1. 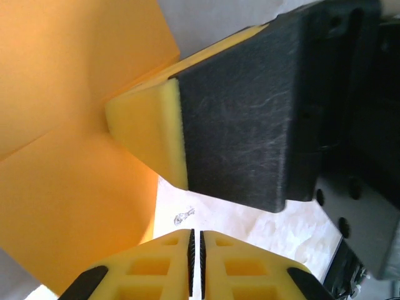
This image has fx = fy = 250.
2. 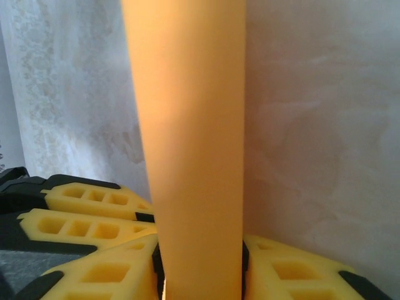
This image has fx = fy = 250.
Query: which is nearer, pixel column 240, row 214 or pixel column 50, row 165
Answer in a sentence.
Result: Pixel column 240, row 214 is closer.
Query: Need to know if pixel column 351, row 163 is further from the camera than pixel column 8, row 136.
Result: no
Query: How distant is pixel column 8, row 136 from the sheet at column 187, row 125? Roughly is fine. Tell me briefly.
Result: Estimated: 26 inches.
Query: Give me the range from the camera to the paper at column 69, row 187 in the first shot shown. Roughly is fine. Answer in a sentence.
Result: I'd estimate 4 inches.
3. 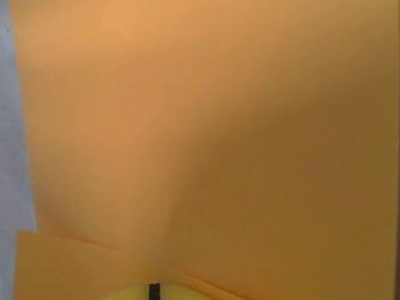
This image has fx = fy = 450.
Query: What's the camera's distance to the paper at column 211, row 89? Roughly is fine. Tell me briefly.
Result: Roughly 3 inches from the viewpoint.
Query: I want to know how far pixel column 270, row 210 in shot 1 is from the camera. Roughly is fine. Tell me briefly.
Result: Approximately 3 inches.
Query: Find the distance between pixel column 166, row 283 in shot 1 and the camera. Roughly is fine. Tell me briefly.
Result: Roughly 2 inches from the viewpoint.
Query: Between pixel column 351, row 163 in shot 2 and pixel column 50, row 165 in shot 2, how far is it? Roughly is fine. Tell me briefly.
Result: Roughly 16 inches in a straight line.
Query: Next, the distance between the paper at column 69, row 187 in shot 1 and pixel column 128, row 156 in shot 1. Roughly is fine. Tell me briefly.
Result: Around 1 inch.
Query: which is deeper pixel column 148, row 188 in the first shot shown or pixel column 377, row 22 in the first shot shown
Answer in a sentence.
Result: Pixel column 148, row 188 in the first shot shown is farther.
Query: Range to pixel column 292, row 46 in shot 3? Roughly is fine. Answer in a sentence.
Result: I'd estimate 3 inches.
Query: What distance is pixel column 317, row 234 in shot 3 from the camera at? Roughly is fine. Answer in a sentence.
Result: That's 3 inches.
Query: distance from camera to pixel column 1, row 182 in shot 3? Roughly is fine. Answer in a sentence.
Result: I'd say 6 inches.
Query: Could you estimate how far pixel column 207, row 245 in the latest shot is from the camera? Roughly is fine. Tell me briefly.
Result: Depth: 3 inches.
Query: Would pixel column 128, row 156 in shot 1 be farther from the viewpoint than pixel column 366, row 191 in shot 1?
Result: yes
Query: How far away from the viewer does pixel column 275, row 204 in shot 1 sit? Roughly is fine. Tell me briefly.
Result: About 3 inches from the camera.
